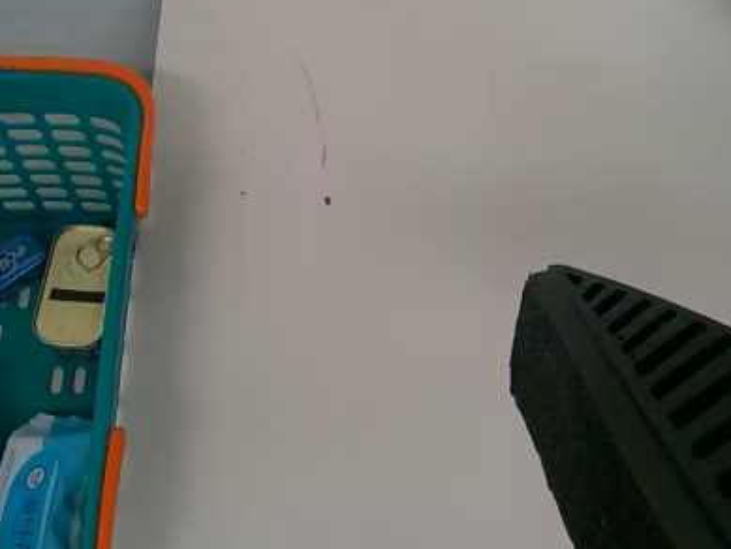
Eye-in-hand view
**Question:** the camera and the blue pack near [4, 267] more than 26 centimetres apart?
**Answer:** yep

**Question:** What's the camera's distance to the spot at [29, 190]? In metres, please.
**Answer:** Approximately 0.583 metres.

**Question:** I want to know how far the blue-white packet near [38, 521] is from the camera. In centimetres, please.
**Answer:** The camera is 47.3 centimetres from the blue-white packet near [38, 521].

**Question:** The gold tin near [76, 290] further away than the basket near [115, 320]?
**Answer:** yep

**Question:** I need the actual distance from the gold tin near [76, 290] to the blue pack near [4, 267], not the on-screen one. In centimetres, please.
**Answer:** Estimated: 8.0 centimetres.

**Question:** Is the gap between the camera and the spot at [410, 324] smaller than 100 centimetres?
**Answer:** yep

